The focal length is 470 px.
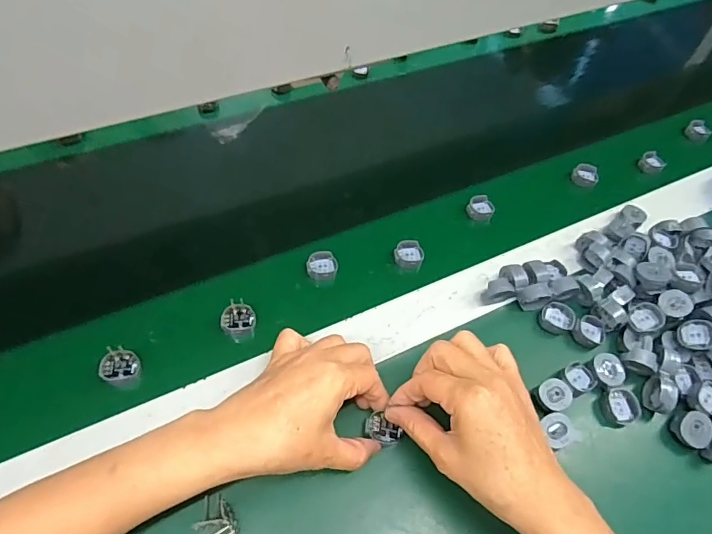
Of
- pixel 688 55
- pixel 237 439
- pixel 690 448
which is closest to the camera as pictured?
pixel 237 439

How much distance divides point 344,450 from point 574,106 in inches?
51.70

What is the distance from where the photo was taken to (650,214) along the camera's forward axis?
50.0 cm

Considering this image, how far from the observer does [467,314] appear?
1.427 ft

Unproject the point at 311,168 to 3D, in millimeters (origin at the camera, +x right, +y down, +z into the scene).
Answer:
(-98, -218, 1050)

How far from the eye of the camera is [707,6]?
3.703 ft

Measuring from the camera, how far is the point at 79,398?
39.0 cm

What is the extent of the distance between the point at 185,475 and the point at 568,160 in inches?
20.71

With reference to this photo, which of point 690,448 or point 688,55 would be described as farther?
point 688,55

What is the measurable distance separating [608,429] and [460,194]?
10.87 inches

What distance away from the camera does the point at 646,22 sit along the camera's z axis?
46.82 inches

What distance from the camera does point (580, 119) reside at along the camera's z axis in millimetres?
1343

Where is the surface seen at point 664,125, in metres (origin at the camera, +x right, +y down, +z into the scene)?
(0.406, -0.186, 0.624)

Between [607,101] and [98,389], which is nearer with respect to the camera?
[98,389]

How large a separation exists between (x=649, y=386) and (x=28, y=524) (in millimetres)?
450

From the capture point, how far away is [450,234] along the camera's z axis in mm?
508

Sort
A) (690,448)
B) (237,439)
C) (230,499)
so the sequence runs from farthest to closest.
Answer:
(690,448) → (230,499) → (237,439)

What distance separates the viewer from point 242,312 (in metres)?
0.418

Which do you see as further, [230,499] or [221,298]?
[221,298]

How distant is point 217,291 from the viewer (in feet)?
1.415

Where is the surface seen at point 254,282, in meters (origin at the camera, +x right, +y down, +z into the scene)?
(-0.095, 0.014, 0.442)

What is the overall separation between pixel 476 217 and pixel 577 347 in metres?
0.166

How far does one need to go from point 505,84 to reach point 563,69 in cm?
17.7
